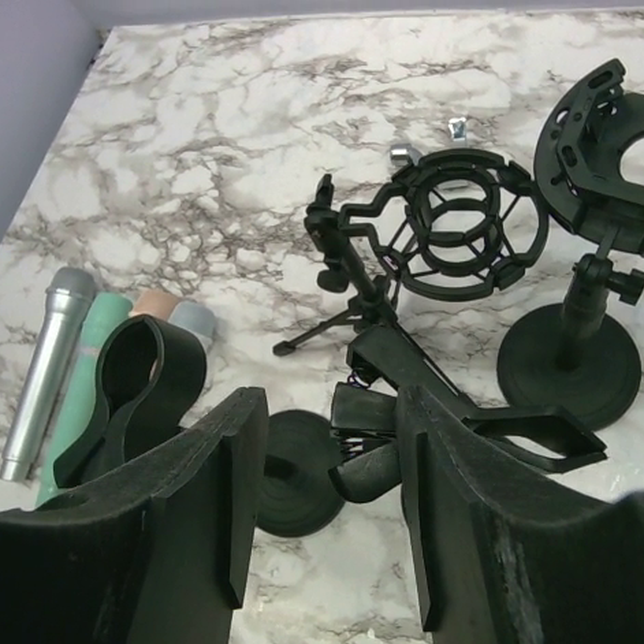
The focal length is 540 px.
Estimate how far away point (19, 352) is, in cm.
62.9
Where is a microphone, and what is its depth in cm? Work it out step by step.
Position in the image: (71, 291)
Edge pixels: (3, 478), (79, 270)
Apparent size = √((79 − 3)² + (478 − 270)²) = 221 px
Physical size ≈ 23.1 cm
Depth = focal length × physical size ÷ apparent size = 540 × 23.1 ÷ 221 = 56.4 cm
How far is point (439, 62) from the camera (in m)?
0.591
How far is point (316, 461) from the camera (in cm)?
46.2
